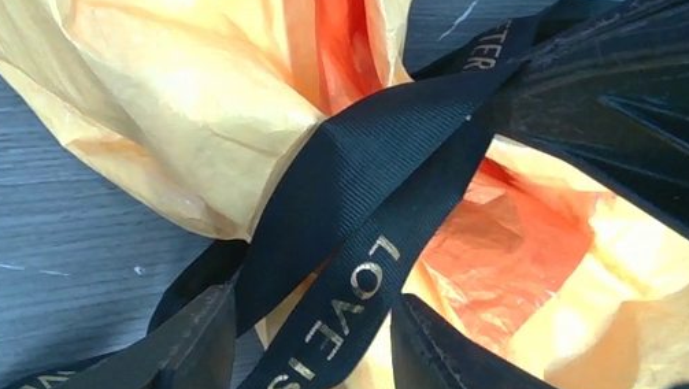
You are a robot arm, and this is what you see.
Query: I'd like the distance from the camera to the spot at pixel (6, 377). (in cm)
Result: From the viewpoint of this photo, the spot at pixel (6, 377) is 19 centimeters away.
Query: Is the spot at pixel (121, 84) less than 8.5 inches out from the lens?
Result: yep
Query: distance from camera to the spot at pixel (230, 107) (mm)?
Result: Looking through the camera, the spot at pixel (230, 107) is about 146 millimeters away.
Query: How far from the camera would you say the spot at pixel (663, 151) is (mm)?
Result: The camera is separated from the spot at pixel (663, 151) by 141 millimeters.
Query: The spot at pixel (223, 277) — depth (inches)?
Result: From where the picture was taken, the spot at pixel (223, 277) is about 7 inches away.
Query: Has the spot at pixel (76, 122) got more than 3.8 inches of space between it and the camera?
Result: yep
